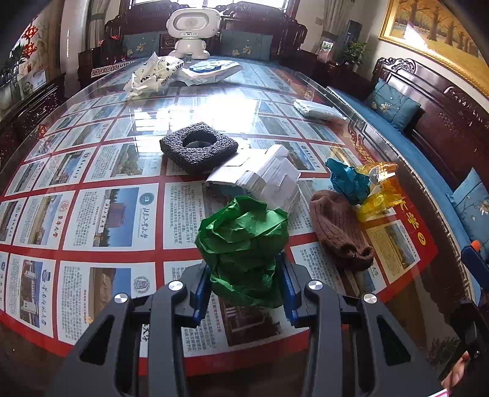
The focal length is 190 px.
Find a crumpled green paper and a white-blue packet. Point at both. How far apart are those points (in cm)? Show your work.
Crumpled green paper: pixel (244, 241), depth: about 9.1 cm
White-blue packet: pixel (211, 69), depth: about 38.5 cm
Offset across the image: about 37.3 cm
Depth offset = 38.5 - 9.1 = 29.4 cm
Total distance = sqrt(offset across the image^2 + depth offset^2) = sqrt(37.3^2 + 29.4^2) = 47.5 cm
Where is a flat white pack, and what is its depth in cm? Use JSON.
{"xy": [318, 110], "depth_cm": 35.9}
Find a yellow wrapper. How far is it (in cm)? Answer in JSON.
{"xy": [381, 189], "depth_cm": 15.9}
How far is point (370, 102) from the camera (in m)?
1.19
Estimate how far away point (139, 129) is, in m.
0.23
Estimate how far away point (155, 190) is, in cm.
16.7
